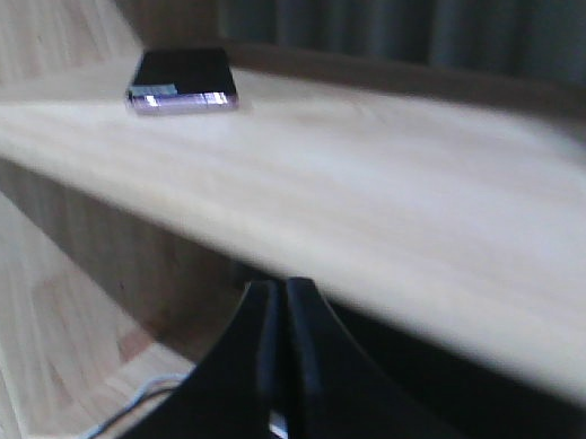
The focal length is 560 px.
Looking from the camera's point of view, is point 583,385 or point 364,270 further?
point 364,270

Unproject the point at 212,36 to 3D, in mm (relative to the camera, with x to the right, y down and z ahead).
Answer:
(-86, -198, 591)

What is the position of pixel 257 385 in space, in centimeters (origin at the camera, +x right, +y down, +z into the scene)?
(-0.5, 2.2, 7.7)

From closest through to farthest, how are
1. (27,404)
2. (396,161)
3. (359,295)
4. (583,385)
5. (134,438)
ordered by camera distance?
(134,438)
(583,385)
(359,295)
(396,161)
(27,404)

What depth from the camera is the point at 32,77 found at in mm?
437

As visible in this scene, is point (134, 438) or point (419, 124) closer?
point (134, 438)

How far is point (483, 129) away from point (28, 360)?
44.0 centimetres

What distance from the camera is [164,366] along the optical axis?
0.63m

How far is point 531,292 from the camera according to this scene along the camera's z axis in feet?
0.63

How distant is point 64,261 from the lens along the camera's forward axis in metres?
0.52

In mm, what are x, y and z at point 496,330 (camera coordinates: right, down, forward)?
(62, 34, 177)

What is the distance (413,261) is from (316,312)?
117 millimetres

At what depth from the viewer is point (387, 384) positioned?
0.08 metres

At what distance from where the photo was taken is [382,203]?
0.830 ft

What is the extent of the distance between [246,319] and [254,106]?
0.31m

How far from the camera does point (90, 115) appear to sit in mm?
371

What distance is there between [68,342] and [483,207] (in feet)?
1.46

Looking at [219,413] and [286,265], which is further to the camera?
[286,265]

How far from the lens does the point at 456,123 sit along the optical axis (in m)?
0.35

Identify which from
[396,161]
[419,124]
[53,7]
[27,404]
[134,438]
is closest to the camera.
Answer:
[134,438]

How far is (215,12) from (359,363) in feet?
1.85

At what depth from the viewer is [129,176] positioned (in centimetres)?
28.0

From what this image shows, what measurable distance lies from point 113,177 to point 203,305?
17.86 inches
